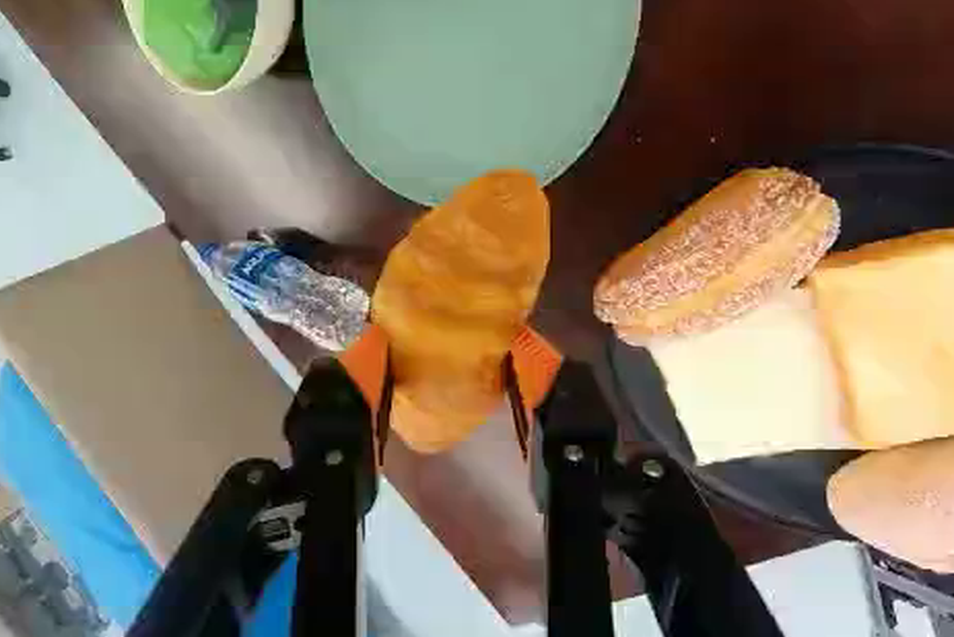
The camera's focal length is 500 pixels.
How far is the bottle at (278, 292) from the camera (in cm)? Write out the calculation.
Real size ≈ 5.9 cm
Edges: (268, 316), (294, 258)
Size in pixels = √((294 − 268)² + (316 − 258)²) = 64 px
Depth = focal length × real size ÷ size in pixels = 500 × 5.9 ÷ 64 = 46.1 cm
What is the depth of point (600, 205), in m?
0.346
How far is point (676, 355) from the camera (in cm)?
32.9
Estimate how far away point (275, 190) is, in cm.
48.4
